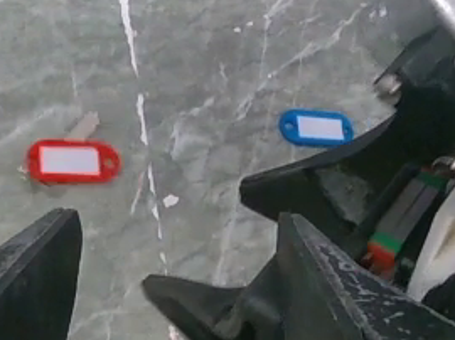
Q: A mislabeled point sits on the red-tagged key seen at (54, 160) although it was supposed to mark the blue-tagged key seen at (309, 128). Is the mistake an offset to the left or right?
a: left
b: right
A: a: left
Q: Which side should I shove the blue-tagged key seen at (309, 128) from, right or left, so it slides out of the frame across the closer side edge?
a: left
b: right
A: a: left
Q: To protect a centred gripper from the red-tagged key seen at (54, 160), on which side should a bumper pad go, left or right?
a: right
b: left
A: b: left
